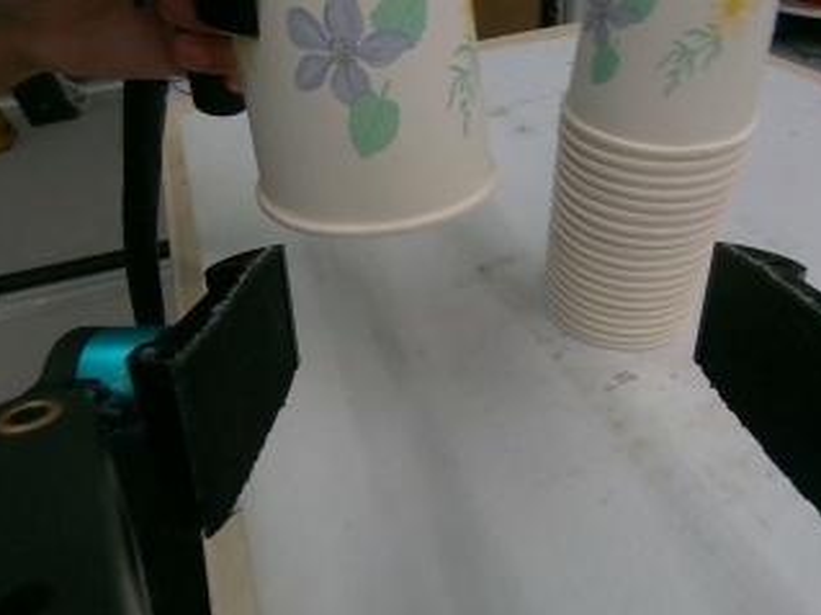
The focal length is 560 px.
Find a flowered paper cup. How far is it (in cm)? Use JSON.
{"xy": [359, 68], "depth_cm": 12.6}
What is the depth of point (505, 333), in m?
0.27
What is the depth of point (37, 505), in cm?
5.3
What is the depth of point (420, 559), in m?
0.19
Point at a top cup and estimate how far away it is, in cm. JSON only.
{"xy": [670, 57], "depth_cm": 17.2}
